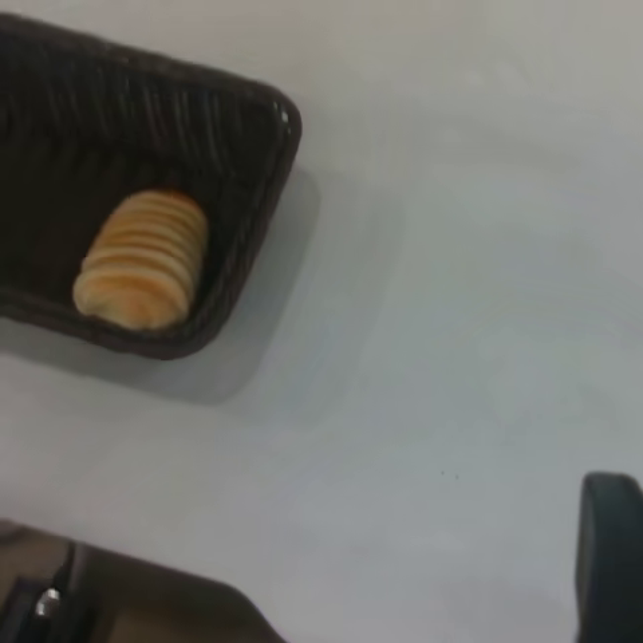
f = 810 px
Comparing the bread and the basket, the more distant object is the basket.
Edge to edge, the bread spans 6.7cm.
Measured point to point, the bread at x=141, y=257 and the basket at x=176, y=135 are 14.5cm apart.
